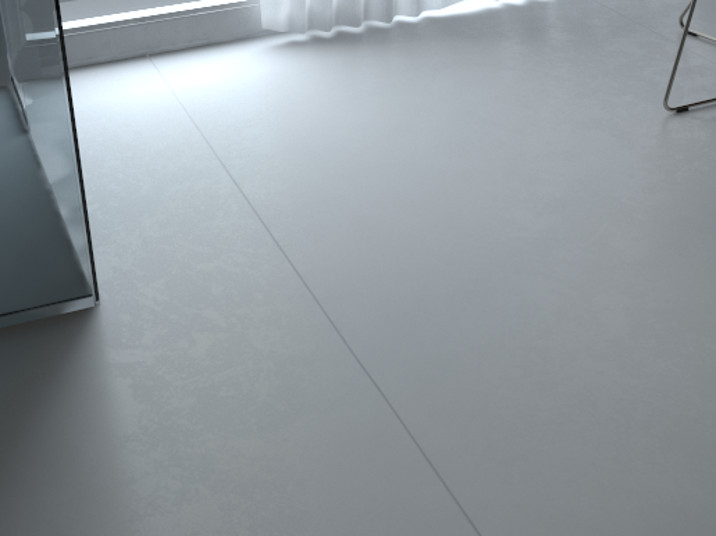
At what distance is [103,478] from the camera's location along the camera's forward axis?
1810 millimetres

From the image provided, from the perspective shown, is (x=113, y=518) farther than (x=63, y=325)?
No

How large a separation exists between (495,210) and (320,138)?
514 mm

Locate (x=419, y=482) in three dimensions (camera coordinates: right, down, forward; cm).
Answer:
(8, 30, 178)

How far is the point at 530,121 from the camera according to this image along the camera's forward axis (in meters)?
2.82

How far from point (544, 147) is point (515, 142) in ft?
0.22

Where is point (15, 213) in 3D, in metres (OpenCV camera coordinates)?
(-0.58, -0.09, 2.07)

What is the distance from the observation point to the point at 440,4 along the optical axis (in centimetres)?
346

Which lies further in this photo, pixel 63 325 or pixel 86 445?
pixel 63 325

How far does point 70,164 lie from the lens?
206 centimetres

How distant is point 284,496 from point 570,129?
1317 mm

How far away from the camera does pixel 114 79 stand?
3.14 meters

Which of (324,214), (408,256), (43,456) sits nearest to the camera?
(43,456)

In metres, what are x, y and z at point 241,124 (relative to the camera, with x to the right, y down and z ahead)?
(-0.27, -0.34, 2.86)

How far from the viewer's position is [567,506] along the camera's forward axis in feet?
5.68

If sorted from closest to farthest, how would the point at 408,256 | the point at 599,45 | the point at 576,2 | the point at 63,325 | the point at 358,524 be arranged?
the point at 358,524
the point at 63,325
the point at 408,256
the point at 599,45
the point at 576,2

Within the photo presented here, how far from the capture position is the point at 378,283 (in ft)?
7.33

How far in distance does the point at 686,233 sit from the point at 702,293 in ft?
0.69

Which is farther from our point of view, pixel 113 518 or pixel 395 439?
pixel 395 439

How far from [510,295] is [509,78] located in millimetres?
1008

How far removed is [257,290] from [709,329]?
776 mm

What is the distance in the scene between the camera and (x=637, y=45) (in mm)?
3208

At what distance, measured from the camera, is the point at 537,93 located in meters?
2.95
